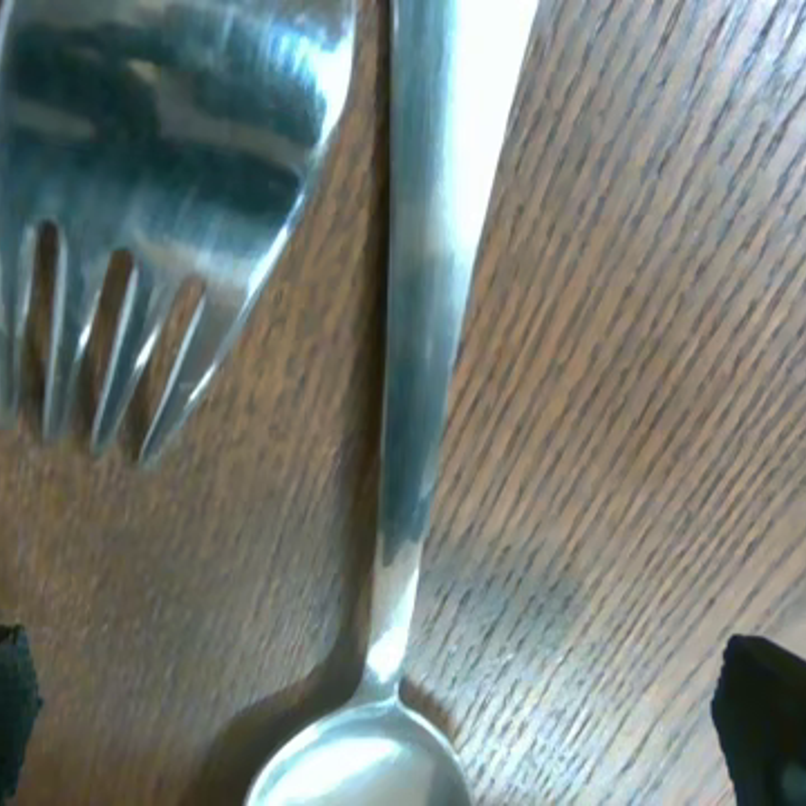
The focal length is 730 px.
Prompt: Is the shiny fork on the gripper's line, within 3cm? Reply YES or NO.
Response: NO

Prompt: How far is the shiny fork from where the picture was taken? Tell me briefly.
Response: Approximately 7.1cm.

